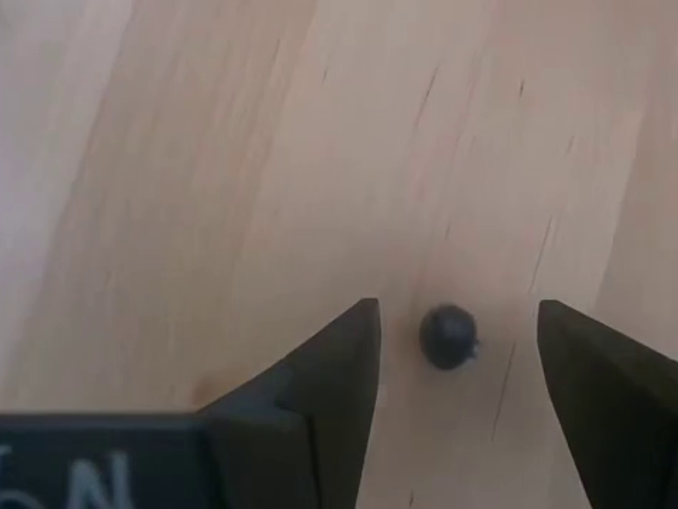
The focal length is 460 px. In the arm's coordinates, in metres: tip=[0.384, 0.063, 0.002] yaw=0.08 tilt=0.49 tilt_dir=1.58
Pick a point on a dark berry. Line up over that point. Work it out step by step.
Dark berry: at (448, 337)
Where the gripper would land: (451, 329)
Gap right in the picture ~ -0.001 m
Gap up in the picture ~ -0.002 m
Picture right, in the arm's axes = (cos(yaw), sin(yaw)) = (cos(0.08), sin(0.08)) = (0.997, 0.080)
Picture up, in the arm's axes = (-sin(yaw), cos(yaw)) = (-0.080, 0.997)
Move = gap right * picture right + gap up * picture up = -0.001 * (0.997, 0.080) + (-0.002) * (-0.080, 0.997) = (-0.001, -0.002) m
Goal = tip + move = (0.384, 0.063) + (-0.001, -0.002) = (0.383, 0.061) m
Distance to move = sqrt((-0.001)**2 + (-0.002)**2) = 0.002 m
Already lined up (within 0.02 m)? 0.002 < 0.02, so yes
